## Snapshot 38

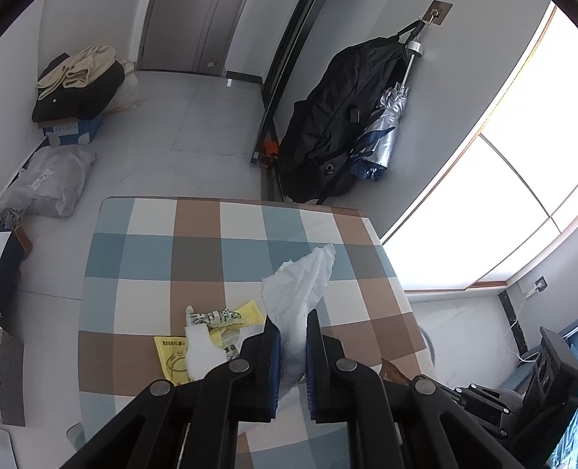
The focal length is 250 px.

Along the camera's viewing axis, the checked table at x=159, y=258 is 0.276 m out.
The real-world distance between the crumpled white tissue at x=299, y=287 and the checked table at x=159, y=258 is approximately 0.230 m.
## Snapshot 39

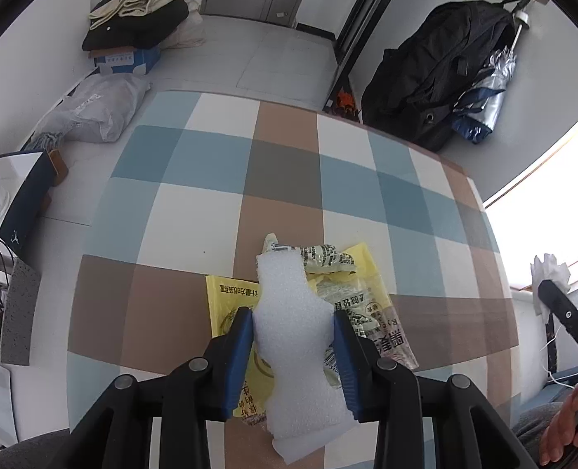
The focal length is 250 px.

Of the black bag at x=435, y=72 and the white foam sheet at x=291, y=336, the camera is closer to the white foam sheet.
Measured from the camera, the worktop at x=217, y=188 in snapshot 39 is 0.183 m away.
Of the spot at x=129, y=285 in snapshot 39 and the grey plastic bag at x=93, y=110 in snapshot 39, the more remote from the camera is the grey plastic bag at x=93, y=110 in snapshot 39.
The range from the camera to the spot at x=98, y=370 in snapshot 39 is 0.102 m.
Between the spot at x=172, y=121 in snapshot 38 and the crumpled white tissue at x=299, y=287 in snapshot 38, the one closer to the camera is the crumpled white tissue at x=299, y=287 in snapshot 38.
